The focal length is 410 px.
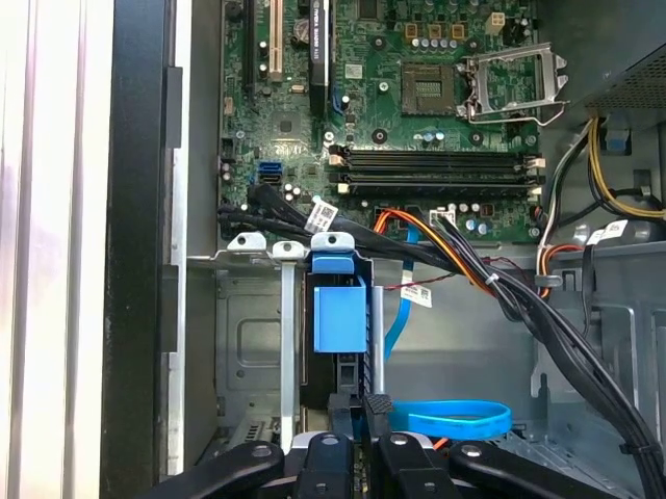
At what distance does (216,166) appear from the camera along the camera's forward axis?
0.303 metres

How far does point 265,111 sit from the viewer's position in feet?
1.030

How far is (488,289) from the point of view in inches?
10.19

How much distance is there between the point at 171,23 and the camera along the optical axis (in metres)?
0.158

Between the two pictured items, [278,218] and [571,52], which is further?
[571,52]

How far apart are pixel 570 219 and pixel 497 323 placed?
102 mm

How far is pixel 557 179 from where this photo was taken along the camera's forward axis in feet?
1.040

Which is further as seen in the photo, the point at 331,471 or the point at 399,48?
the point at 399,48

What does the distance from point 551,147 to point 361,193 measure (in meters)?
0.166

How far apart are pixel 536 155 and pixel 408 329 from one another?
16.5 centimetres

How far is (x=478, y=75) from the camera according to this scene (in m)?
0.320

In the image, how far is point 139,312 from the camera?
0.146 m

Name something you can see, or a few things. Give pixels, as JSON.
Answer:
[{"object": "blue cable", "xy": [453, 419]}]

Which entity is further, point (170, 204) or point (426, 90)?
point (426, 90)

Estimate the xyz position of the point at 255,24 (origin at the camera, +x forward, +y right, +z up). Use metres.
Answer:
(0.310, -0.057, 0.175)

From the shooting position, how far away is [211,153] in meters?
0.285

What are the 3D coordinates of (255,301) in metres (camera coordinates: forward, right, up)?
(0.320, -0.059, -0.036)

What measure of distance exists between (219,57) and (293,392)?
26.3 cm
